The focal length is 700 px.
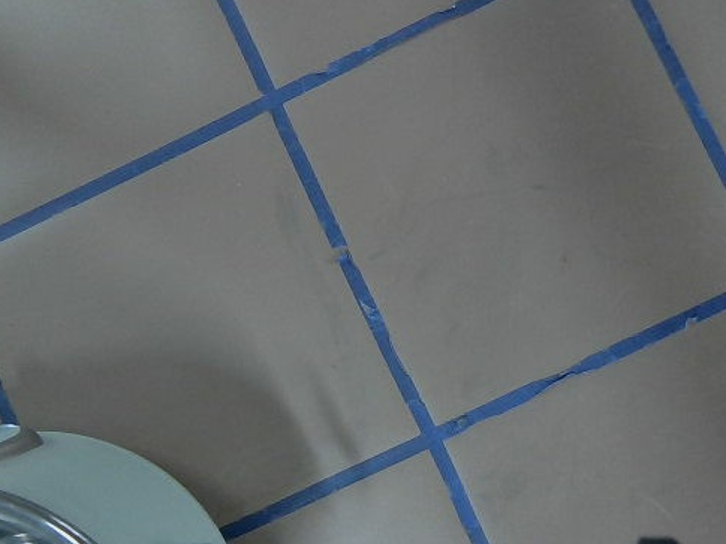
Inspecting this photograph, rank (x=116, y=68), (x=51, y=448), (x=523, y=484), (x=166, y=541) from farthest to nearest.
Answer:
1. (x=116, y=68)
2. (x=523, y=484)
3. (x=51, y=448)
4. (x=166, y=541)

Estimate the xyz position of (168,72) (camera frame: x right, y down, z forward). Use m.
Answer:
(-0.126, -0.128, 0.458)

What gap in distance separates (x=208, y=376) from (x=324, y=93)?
0.642 ft

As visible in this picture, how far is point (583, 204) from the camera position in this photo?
43.8 cm

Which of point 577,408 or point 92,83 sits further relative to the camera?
point 92,83

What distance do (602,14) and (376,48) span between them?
0.471 ft

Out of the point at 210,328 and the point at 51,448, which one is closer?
the point at 51,448

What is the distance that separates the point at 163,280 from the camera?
45.0cm

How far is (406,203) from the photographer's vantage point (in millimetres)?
444

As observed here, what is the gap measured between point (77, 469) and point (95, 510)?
0.04 metres

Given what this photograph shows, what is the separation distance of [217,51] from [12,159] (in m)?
0.15

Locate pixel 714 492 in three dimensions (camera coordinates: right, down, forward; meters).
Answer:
(0.217, 0.136, 0.422)

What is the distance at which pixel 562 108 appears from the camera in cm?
44.3

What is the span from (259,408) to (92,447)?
3.97 inches

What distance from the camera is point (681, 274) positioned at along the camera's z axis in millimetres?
432

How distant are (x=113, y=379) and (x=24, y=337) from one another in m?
0.07

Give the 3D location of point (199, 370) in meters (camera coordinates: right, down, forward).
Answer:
(-0.105, 0.063, 0.445)

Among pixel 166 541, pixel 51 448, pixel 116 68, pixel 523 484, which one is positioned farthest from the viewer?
pixel 116 68

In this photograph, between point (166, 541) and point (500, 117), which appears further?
point (500, 117)

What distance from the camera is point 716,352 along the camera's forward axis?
42.8cm

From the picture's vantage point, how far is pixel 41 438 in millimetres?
400

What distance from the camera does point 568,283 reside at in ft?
1.43

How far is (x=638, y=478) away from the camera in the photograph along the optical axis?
0.42 m
